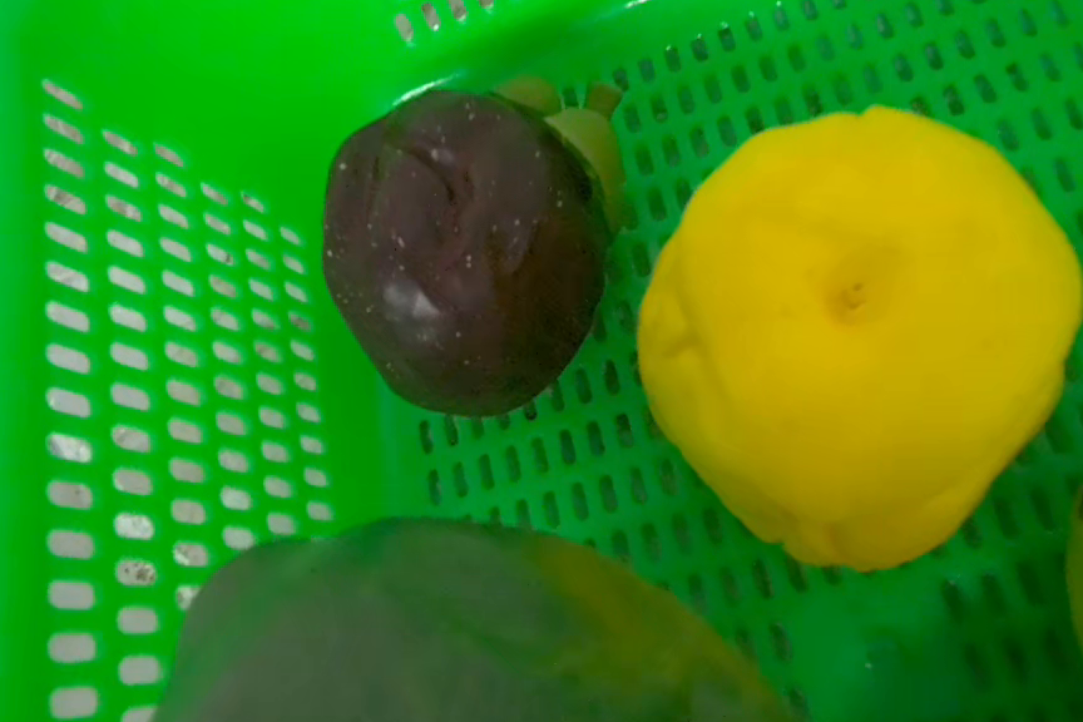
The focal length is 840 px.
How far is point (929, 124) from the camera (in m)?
0.122
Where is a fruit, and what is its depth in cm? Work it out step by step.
Location: (861, 336)
Endpoints: (695, 195), (1015, 457)
Span in the image = √((1015 - 695)² + (457 - 195)²) = 414 px
Actual span ≈ 5.8 cm
Depth = focal length × actual span / span in the image = 840 × 5.8 / 414 = 11.8 cm
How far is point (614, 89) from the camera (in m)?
0.208
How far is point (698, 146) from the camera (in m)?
0.201
